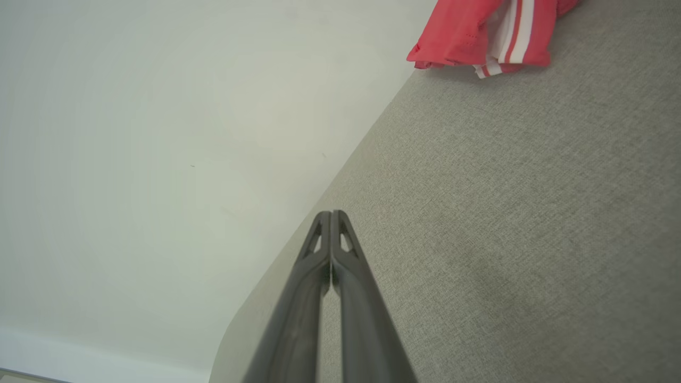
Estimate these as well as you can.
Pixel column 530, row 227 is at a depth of 151 millimeters.
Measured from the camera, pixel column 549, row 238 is 141 millimeters away.
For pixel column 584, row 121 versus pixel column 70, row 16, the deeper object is pixel column 70, row 16.
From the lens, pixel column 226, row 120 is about 565 millimeters away.
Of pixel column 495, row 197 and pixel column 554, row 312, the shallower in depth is pixel column 554, row 312.
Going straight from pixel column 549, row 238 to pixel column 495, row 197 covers 45 millimeters.
